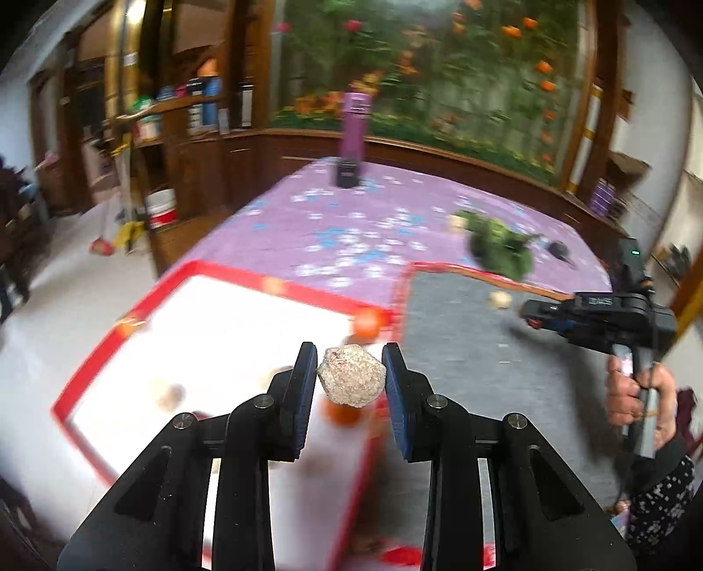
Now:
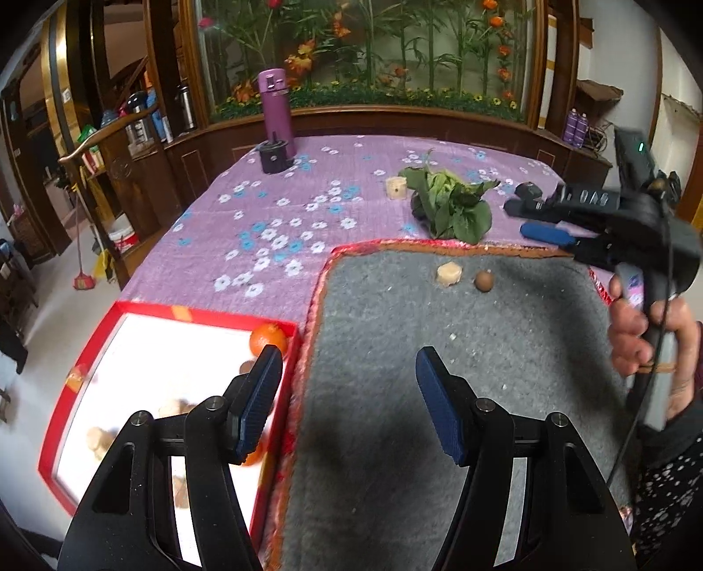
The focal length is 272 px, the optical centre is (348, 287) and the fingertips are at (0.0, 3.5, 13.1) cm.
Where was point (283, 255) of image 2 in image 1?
[363, 259]
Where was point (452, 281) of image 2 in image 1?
[501, 306]
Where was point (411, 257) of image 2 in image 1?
[472, 282]
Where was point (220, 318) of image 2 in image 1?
[318, 296]
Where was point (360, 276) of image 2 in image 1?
[434, 288]
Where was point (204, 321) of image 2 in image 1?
[296, 297]
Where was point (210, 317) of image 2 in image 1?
[307, 294]
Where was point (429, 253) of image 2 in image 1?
[485, 282]
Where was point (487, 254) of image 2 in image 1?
[527, 291]
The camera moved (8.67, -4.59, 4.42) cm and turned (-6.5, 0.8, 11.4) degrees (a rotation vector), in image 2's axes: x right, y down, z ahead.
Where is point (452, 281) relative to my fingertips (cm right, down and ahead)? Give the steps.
Match in image 1: (501, 306)
Lens distortion: too large to triangulate
Depth by eye ≈ 28.1 cm
Right of the camera ≈ 11.4 cm
Down from the camera ≈ -0.6 cm
From the fingertips = (right, down, depth) − fingertips = (11.4, -0.6, 28.1) − (0.0, 3.5, 13.1) = (11.4, -4.1, 15.0) cm
Between the fingers? no
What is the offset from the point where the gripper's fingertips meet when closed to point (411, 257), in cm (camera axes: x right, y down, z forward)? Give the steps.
Match in image 1: (472, 282)
Lens distortion: too large to triangulate
Depth by eye ≈ 30.9 cm
Right of the camera ≈ 7.4 cm
Down from the camera ≈ -3.4 cm
From the fingertips = (right, down, depth) − fingertips = (7.4, -3.4, 30.9) − (0.0, 3.5, 13.1) = (7.4, -6.9, 17.8) cm
Between the fingers? no
